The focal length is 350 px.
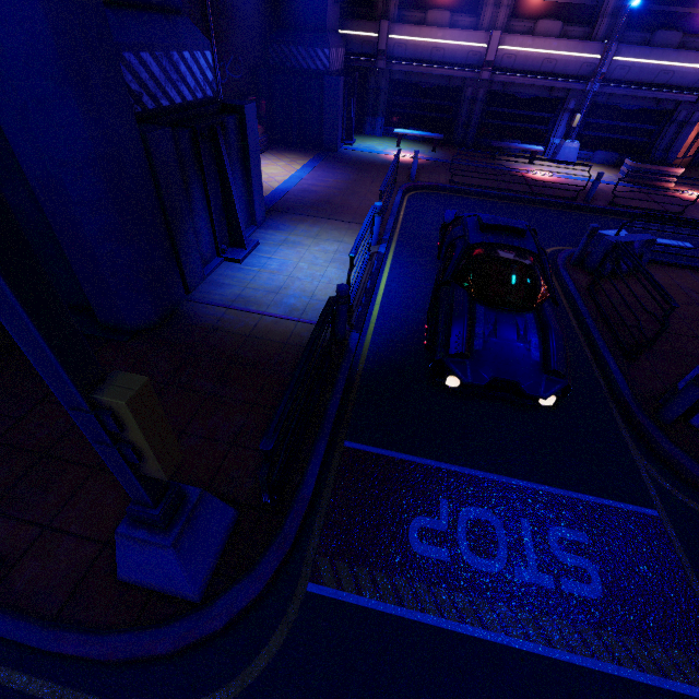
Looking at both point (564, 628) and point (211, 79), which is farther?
point (211, 79)

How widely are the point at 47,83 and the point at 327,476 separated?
5.53 metres

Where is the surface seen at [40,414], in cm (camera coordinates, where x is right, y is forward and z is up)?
(-414, 469, -87)

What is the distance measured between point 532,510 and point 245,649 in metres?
3.55

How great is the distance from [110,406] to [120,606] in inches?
98.2

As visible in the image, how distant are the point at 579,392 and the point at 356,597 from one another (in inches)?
194

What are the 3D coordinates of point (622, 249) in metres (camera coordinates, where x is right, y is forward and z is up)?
(5.63, 7.21, 2.06)

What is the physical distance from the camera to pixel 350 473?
15.1 ft

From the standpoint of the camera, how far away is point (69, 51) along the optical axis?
3.86m

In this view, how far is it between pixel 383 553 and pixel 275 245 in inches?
289

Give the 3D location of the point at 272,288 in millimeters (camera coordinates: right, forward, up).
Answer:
(-1624, 7371, 1278)

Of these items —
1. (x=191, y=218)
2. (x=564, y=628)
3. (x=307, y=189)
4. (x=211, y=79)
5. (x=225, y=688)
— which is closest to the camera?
(x=225, y=688)

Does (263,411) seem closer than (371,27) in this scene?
Yes

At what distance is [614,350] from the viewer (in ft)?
21.9

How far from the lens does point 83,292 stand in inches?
239

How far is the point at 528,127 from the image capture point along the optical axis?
61.0ft

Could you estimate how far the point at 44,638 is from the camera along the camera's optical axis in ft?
9.95

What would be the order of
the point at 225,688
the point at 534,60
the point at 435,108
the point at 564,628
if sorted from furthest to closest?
the point at 435,108 → the point at 534,60 → the point at 564,628 → the point at 225,688

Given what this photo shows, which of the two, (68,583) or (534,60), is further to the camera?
(534,60)

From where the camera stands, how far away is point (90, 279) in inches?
212

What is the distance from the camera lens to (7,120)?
402cm

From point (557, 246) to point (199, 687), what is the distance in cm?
1233

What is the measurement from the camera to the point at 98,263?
5145mm
